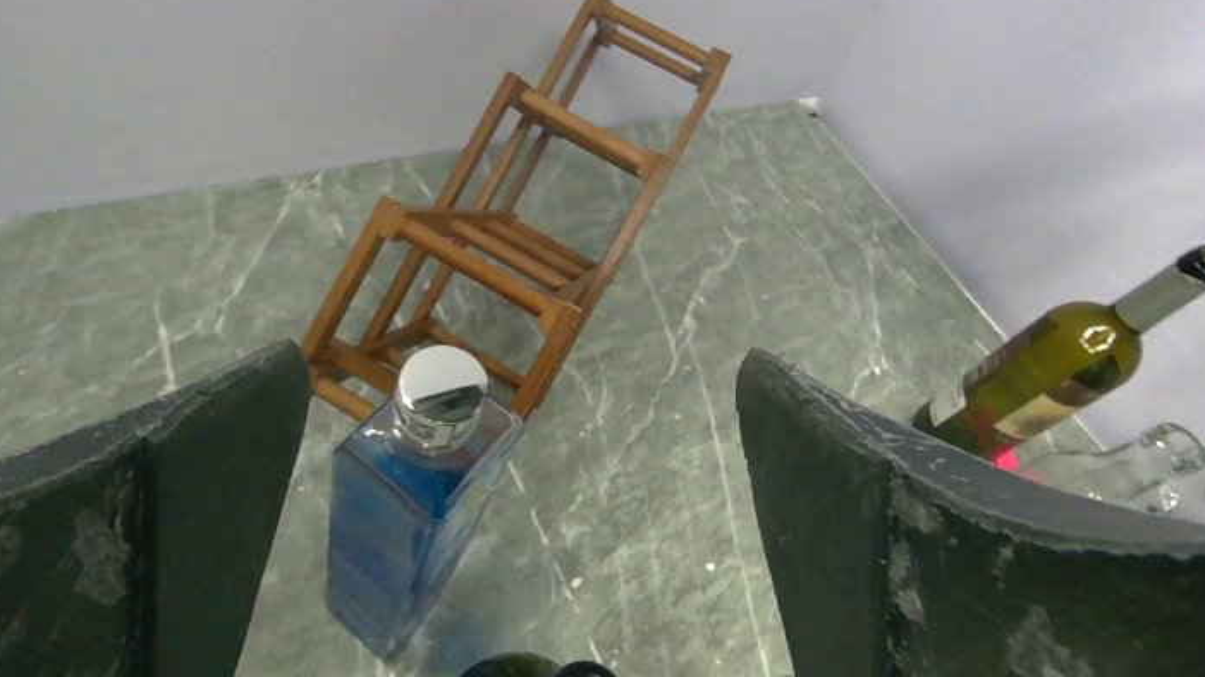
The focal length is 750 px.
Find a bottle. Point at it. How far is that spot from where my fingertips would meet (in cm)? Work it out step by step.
Where the fingertips would meet: at (519, 356), depth ≈ 14.9 cm
Bottle: at (1070, 358), depth ≈ 57.0 cm
Forward = object depth - fingertip depth = 57.0 - 14.9 = 42.1 cm
Right of the fingertips ≈ 41.0 cm
Down from the fingertips ≈ 5.1 cm
Straight-line distance = √(forward² + right² + down²) = √(42.1² + 41.0² + 5.1²) = 59.0 cm
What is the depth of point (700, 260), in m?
0.79
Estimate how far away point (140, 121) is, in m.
0.61
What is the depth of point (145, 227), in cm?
64.5
